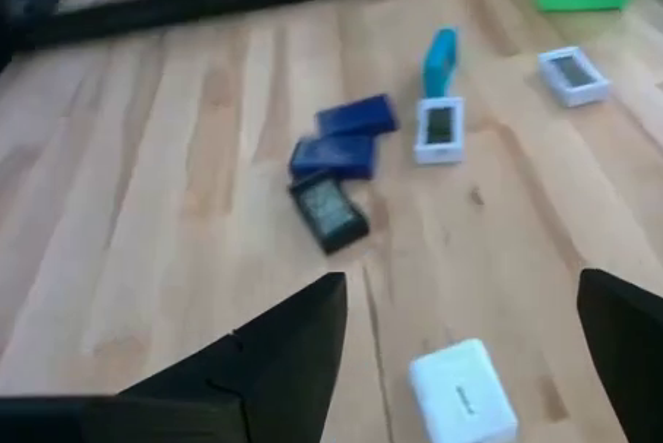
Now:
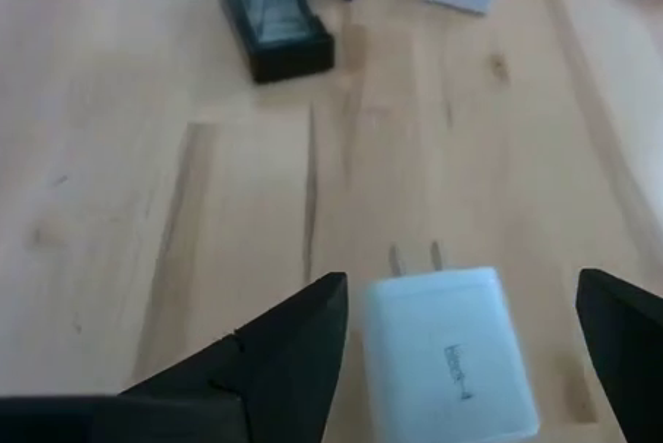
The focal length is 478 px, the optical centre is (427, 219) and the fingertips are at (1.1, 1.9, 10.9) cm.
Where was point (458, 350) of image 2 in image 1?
[464, 388]
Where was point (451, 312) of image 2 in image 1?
[457, 368]
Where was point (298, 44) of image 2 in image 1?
[347, 224]
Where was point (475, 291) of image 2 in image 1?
[470, 353]
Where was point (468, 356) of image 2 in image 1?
[470, 390]
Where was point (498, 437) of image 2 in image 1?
[493, 432]
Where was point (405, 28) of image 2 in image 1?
[409, 188]
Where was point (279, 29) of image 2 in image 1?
[334, 218]
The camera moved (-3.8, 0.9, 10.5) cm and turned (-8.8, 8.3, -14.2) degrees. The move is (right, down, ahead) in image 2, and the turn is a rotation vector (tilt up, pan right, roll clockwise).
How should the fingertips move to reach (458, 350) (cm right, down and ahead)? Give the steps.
Match in image 1: (464, 388)
Lens distortion: small
Corrected for the turn = (464, 388) rotated by (8.8, -8.3, 14.2) degrees = (363, 306)
Shift in x = 363 − 458 = -95 px
Pixels from centre = 363 − 427 = -64 px
Depth = (focal length × move right − pixels from centre × move ahead) ÷ shift = (478 × (-3.8) − (-64) × 10.5) ÷ (-95) = (-1816.4 − (-672)) ÷ (-95) = -1144.4 ÷ (-95) = 12.0 cm
Right of the camera = (x − centre x) × depth ÷ focal length = (458 − 427) × 12.0 ÷ 478 = 0.8 cm
Down from the camera = (y − centre y) × depth ÷ focal length = (350 − 219) × 12.0 ÷ 478 = 3.3 cm
From the fingertips = (right, down, depth) − fingertips = (0.8, 3.3, 12.0) − (1.1, 1.9, 10.9) = (-0.3, 1.4, 1.1) cm
Between the fingers? no
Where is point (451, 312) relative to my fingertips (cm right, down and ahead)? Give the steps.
Match in image 1: (457, 368)
Lens distortion: small
Corrected for the turn = (457, 368) rotated by (8.8, -8.3, 14.2) degrees = (361, 286)
Shift in x = 361 − 451 = -90 px
Pixels from centre = 361 − 427 = -66 px
Depth = (focal length × move right − pixels from centre × move ahead) ÷ shift = (478 × (-3.8) − (-66) × 10.5) ÷ (-90) = (-1816.4 − (-693)) ÷ (-90) = -1123.4 ÷ (-90) = 12.5 cm
Right of the camera = (x − centre x) × depth ÷ focal length = (451 − 427) × 12.5 ÷ 478 = 0.6 cm
Down from the camera = (y − centre y) × depth ÷ focal length = (312 − 219) × 12.5 ÷ 478 = 2.4 cm
From the fingertips = (right, down, depth) − fingertips = (0.6, 2.4, 12.5) − (1.1, 1.9, 10.9) = (-0.5, 0.5, 1.6) cm
Between the fingers? maybe
